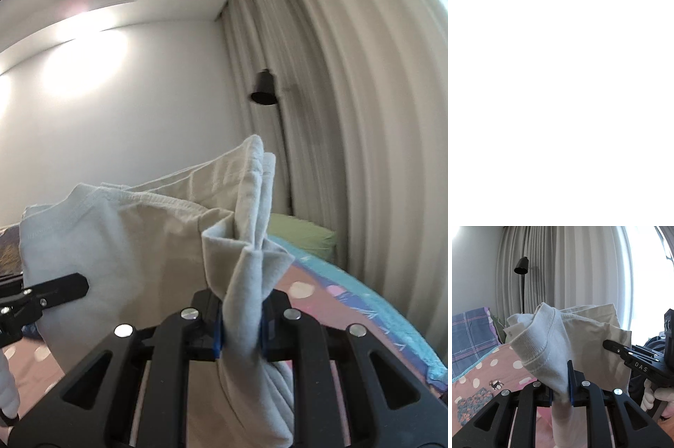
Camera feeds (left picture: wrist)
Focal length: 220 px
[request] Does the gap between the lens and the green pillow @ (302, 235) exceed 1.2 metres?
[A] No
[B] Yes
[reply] A
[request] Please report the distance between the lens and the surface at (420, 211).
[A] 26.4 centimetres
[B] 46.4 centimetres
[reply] B
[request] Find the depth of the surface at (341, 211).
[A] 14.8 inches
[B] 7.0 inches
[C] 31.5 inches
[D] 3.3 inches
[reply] C
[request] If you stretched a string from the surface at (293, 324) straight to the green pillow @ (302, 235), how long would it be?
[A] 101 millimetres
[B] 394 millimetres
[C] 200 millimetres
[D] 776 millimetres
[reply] D
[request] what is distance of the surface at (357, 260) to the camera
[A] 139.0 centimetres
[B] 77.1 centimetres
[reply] B
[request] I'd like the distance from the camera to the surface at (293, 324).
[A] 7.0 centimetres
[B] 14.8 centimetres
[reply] A
